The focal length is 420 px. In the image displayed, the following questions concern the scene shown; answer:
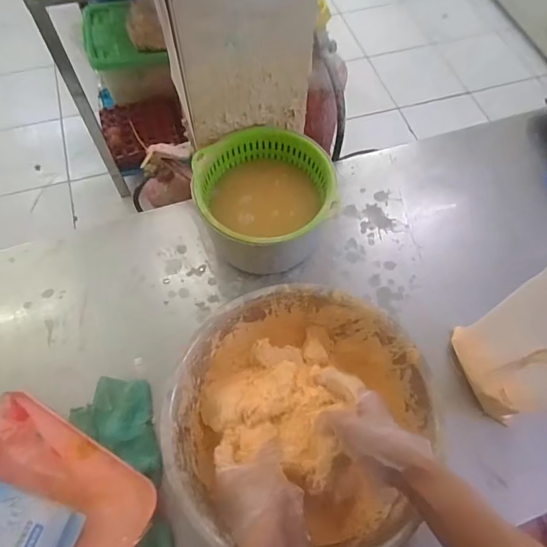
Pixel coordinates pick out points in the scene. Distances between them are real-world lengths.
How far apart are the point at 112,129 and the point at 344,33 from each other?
1.398 metres

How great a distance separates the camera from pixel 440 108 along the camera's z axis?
1.941 metres

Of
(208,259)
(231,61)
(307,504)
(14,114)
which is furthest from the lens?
(14,114)

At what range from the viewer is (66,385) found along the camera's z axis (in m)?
0.678

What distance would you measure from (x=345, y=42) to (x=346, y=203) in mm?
1870

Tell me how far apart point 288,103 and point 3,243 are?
1.545 metres

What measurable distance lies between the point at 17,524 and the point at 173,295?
381 mm

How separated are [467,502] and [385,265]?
44.7 cm

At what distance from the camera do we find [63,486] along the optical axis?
569 millimetres

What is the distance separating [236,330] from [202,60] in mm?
386

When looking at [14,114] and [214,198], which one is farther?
[14,114]

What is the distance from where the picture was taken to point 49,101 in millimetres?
1973

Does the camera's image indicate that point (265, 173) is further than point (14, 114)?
No

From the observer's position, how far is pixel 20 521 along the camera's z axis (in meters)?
0.538

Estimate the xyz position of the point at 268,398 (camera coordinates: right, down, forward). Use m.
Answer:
(-0.006, 0.164, 0.557)

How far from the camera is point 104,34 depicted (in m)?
1.550

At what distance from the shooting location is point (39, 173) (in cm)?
184.9

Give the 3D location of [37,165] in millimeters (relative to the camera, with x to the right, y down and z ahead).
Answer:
(-1039, -477, 1872)

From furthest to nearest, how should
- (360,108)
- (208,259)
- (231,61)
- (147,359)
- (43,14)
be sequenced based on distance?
(360,108) → (43,14) → (208,259) → (147,359) → (231,61)

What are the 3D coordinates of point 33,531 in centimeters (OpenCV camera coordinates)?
(-30.3, 32.6, 53.8)

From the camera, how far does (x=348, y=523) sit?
53.3 cm

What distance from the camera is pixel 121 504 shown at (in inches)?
22.84

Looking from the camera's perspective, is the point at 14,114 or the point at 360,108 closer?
the point at 14,114
